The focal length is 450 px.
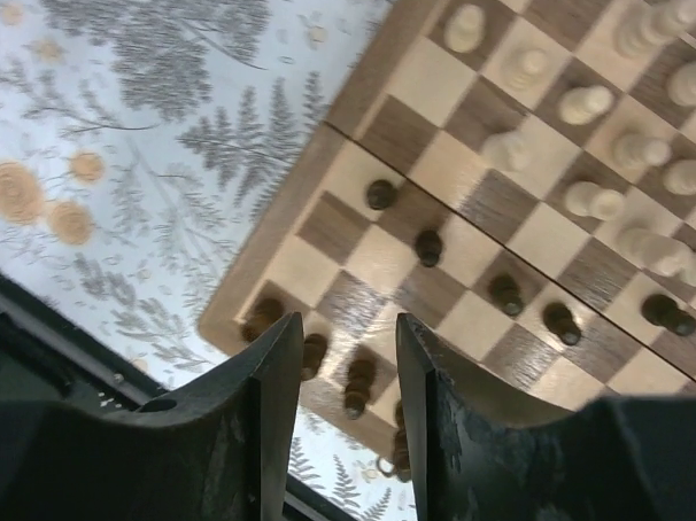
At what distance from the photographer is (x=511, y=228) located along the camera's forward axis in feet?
0.741

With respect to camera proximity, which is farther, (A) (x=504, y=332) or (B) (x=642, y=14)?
(A) (x=504, y=332)

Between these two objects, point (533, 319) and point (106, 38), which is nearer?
point (533, 319)

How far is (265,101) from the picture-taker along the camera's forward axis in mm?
253

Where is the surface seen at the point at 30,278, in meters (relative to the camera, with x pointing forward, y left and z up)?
(0.300, 0.213, -0.012)

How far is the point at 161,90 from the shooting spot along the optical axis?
0.259 m

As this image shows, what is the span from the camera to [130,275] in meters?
0.290

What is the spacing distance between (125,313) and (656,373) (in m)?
0.318

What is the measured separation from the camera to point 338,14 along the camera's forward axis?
23.7 cm

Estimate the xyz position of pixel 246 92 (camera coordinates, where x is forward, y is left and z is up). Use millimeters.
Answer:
(253, 57, 94)

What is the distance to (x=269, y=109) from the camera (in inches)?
9.98

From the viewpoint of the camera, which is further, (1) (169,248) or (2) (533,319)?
(1) (169,248)

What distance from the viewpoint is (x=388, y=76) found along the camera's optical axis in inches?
8.54

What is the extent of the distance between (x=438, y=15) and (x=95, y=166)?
0.705 feet

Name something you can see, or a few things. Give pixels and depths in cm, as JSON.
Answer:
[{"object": "board", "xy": [376, 56], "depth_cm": 21.6}]

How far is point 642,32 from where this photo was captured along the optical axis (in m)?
0.179

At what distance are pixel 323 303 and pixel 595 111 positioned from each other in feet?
0.520

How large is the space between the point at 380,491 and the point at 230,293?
0.173 metres
